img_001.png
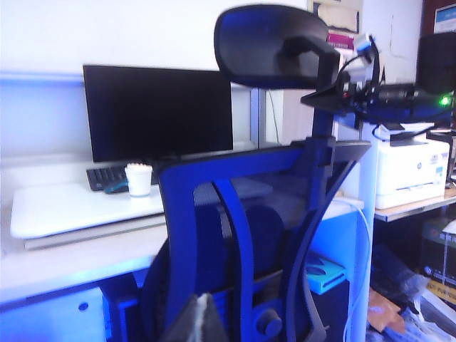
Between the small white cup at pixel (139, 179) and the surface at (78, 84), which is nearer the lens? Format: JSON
{"value": "small white cup at pixel (139, 179)"}
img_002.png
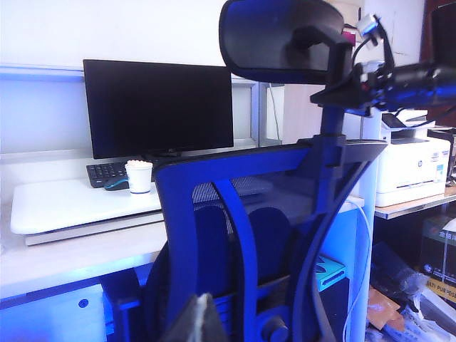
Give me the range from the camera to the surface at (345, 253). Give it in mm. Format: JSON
{"value_mm": 1177}
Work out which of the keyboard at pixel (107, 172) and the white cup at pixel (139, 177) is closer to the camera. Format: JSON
{"value": "white cup"}
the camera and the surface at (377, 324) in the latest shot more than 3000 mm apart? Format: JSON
{"value": false}
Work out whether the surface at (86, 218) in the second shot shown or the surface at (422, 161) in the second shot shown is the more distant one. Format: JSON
{"value": "surface at (422, 161) in the second shot shown"}
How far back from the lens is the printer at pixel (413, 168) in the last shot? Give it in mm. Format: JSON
{"value_mm": 1266}
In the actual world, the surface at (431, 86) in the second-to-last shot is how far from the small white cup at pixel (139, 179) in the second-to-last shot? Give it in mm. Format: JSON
{"value_mm": 746}
